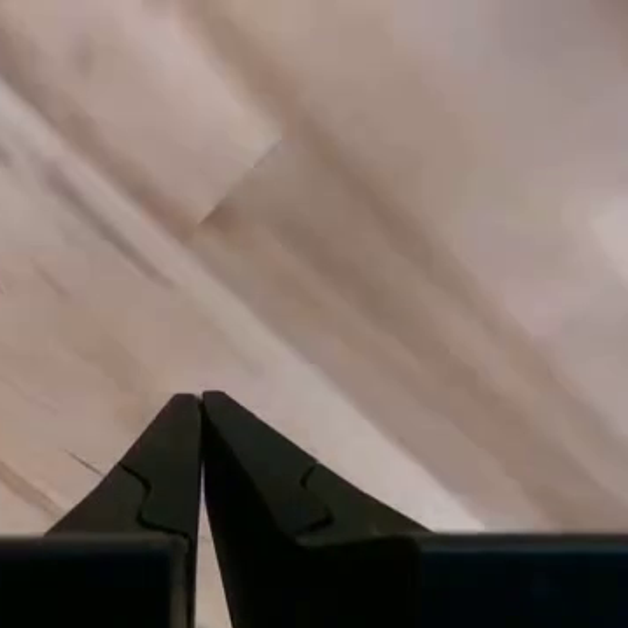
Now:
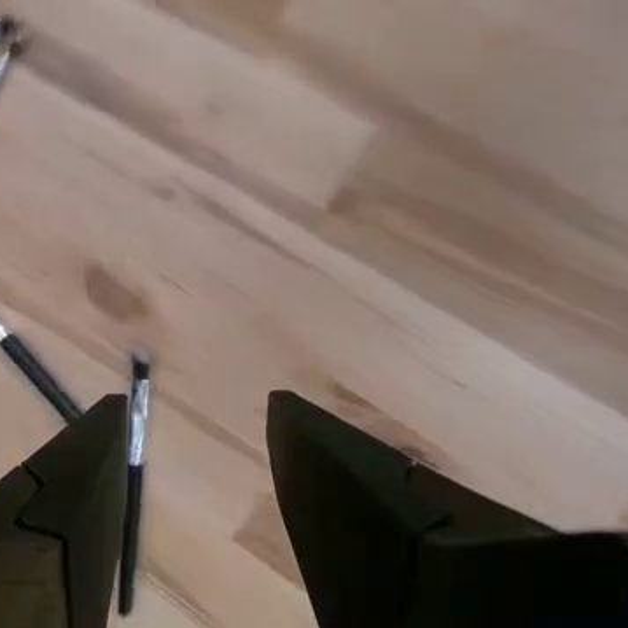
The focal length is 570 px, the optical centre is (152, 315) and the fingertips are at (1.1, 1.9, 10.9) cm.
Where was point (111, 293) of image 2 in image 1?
out of view
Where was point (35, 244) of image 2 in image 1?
out of view
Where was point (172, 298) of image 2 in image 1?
out of view
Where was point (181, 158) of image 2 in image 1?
[26, 107]
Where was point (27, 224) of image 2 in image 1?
out of view
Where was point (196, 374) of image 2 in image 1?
out of view
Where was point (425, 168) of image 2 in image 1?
[319, 195]
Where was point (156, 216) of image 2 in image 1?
out of view
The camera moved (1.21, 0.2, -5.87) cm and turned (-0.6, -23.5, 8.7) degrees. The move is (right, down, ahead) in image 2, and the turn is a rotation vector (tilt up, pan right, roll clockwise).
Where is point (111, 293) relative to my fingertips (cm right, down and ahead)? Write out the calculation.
In image 1: out of view, so can't triangulate
Depth by eye ≈ 24.8 cm
Right of the camera = (x − centre x) × depth ÷ focal length = (111 − 152) × 24.8 ÷ 570 = -1.8 cm
Down from the camera = (y − centre y) × depth ÷ focal length = (293 − 315) × 24.8 ÷ 570 = -1.0 cm
Offset = (right, down, depth) − fingertips = (-1.8, -1.0, 24.8) − (1.1, 1.9, 10.9) = (-2.9, -2.9, 13.9) cm
Between the fingers? no
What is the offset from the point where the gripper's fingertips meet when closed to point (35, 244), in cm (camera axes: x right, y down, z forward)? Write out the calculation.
In image 1: out of view, so can't triangulate
Depth by eye ≈ 25.6 cm
Right of the camera = (x − centre x) × depth ÷ focal length = (35 − 152) × 25.6 ÷ 570 = -5.3 cm
Down from the camera = (y − centre y) × depth ÷ focal length = (244 − 315) × 25.6 ÷ 570 = -3.2 cm
Offset = (right, down, depth) − fingertips = (-5.3, -3.2, 25.6) − (1.1, 1.9, 10.9) = (-6.4, -5.1, 14.7) cm
Between the fingers? no
